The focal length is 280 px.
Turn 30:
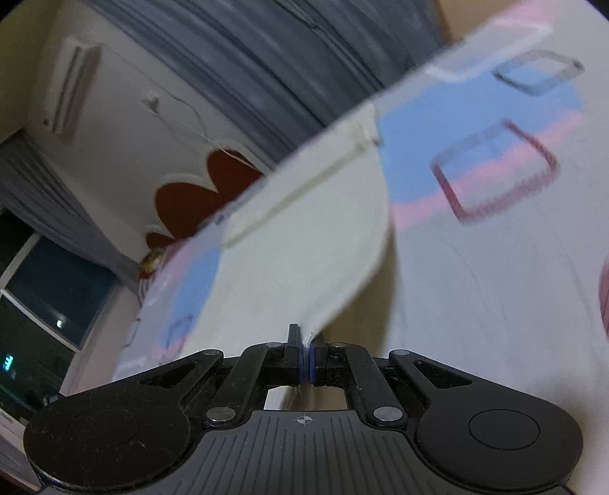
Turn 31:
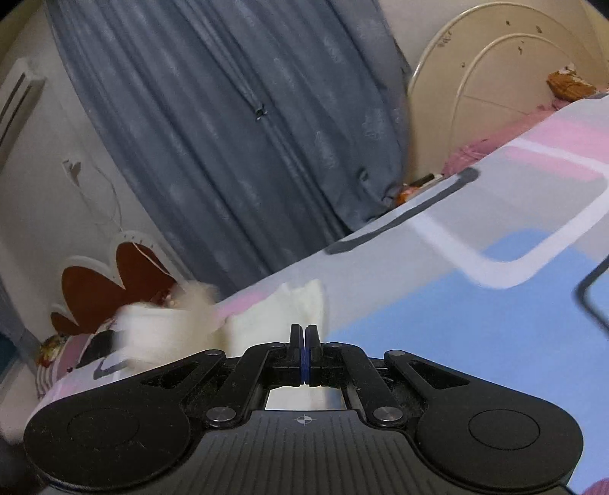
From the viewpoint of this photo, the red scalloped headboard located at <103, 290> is 53.0 in away.
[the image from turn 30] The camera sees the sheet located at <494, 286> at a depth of 7.2 in.
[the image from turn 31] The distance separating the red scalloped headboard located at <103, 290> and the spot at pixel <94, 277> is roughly 3.6 in.
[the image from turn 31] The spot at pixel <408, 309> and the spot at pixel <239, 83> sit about 42.5 in from each other.
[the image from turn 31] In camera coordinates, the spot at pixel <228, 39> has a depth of 33.0 in.
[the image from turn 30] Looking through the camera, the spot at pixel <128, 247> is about 82.0 in away.
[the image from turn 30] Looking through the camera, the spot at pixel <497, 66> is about 11.8 in away.
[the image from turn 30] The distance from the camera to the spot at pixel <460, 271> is 8.5 in.
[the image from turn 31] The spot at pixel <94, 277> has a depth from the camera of 52.0 in.
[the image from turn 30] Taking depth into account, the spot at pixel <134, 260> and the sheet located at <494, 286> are 97.2 in apart.
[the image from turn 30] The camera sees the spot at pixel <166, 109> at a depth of 56.0 in.
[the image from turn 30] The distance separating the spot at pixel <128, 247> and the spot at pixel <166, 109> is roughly 48.5 in.
